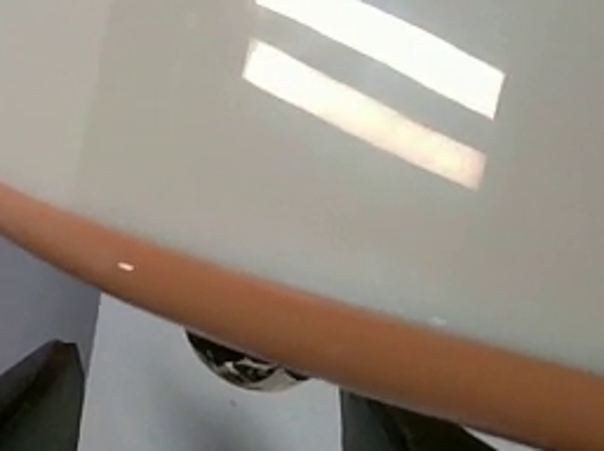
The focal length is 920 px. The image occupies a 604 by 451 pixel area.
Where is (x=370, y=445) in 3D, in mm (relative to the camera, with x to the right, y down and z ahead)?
(8, 27, 114)

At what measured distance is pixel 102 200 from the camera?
7.0cm

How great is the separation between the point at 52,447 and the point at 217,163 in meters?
0.071

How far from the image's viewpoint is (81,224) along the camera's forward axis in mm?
68

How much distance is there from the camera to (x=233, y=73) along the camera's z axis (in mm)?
68

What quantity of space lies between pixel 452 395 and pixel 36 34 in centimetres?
4.4

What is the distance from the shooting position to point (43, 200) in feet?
0.234

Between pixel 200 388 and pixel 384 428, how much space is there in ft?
1.686

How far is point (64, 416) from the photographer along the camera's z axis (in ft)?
0.428

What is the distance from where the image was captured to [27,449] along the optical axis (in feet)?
0.355

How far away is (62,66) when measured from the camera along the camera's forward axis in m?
0.073

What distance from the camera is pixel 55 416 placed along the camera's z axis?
0.125 m

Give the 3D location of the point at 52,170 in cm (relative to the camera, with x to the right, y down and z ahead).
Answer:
(-2.0, -0.4, 7.1)

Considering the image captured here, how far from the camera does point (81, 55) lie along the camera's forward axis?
7.2 centimetres

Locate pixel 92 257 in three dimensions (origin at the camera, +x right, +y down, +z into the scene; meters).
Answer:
(-0.016, 0.002, 0.068)
